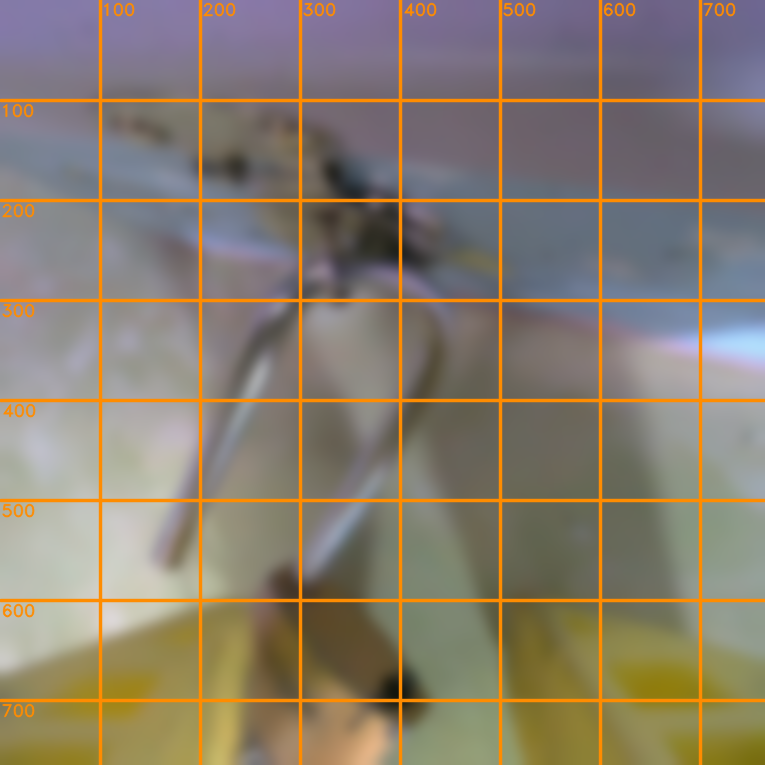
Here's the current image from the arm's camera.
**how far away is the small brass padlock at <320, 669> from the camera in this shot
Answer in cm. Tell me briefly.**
Looks like 8.9 cm.

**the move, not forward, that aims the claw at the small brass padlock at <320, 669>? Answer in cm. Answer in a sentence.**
You'd go 0.9 cm left and 0.2 cm down.

